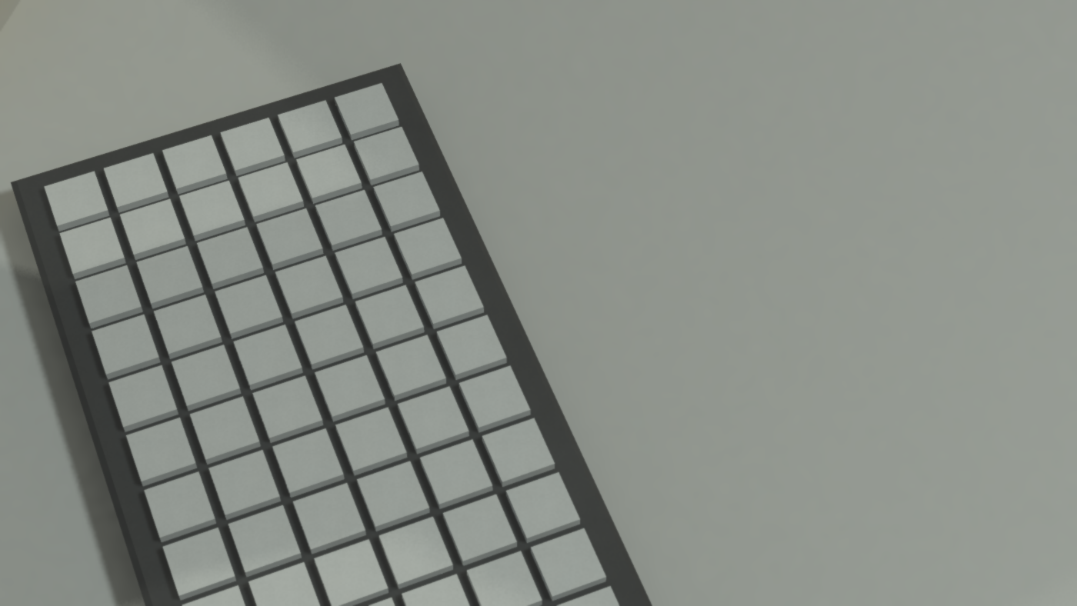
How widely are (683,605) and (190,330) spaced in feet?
0.546

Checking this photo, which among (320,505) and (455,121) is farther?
(455,121)

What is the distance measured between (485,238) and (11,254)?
149 millimetres

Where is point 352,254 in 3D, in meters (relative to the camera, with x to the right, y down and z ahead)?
(-0.056, -0.015, 0.624)

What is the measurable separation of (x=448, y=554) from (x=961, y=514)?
0.150 metres

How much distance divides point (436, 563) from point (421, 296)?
8.8 centimetres

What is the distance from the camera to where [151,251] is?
2.054ft

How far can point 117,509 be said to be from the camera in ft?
1.910

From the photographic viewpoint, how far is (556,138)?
66.9cm

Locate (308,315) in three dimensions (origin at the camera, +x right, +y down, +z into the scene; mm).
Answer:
(-69, 4, 616)

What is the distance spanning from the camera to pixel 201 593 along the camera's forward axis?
567mm

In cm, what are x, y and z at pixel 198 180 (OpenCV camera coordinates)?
(-10.6, -3.8, 63.9)

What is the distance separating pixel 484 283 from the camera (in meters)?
0.622

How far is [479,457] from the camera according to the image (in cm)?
58.6

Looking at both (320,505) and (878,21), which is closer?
(320,505)

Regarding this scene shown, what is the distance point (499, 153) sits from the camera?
666 mm

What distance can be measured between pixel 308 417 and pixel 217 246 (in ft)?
0.222

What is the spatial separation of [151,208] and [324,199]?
53 millimetres

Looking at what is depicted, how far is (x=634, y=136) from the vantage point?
670 mm

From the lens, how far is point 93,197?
0.636 meters
